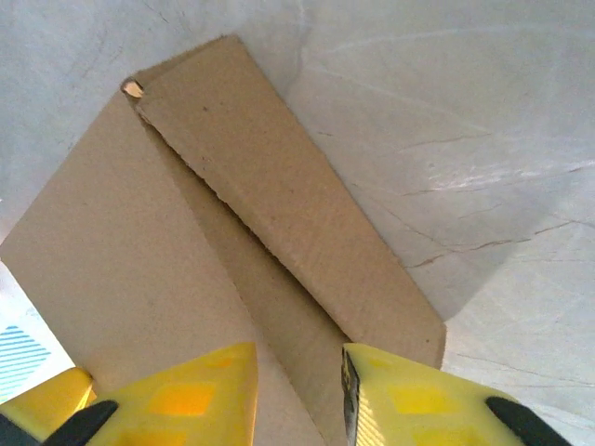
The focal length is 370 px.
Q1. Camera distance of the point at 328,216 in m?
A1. around 0.118 m

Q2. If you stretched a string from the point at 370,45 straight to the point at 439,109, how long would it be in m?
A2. around 0.025 m

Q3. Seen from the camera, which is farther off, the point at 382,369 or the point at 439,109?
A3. the point at 439,109

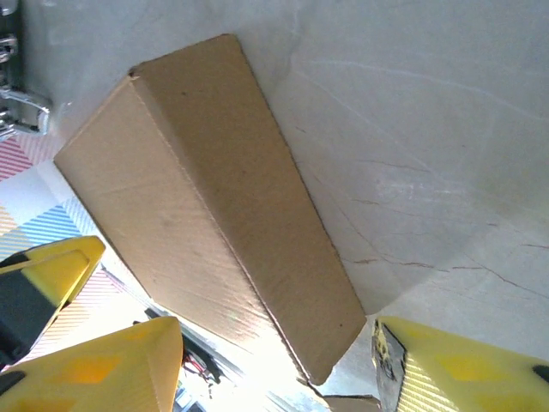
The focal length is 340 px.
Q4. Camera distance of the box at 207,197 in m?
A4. around 0.113 m

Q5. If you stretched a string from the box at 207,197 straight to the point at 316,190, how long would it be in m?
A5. around 0.046 m

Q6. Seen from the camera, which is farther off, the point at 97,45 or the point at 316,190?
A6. the point at 97,45

